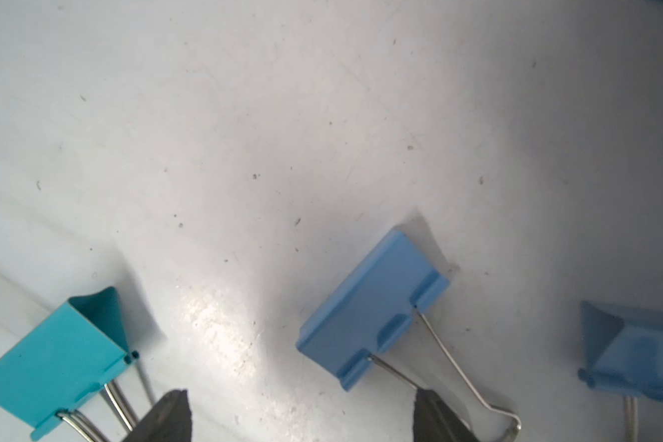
Looking through the camera, the blue clip near (x=72, y=355) is about 12.3 cm away.
A grasp on the blue clip near (x=72, y=355) requires a jaw opening of about 3.1 cm.
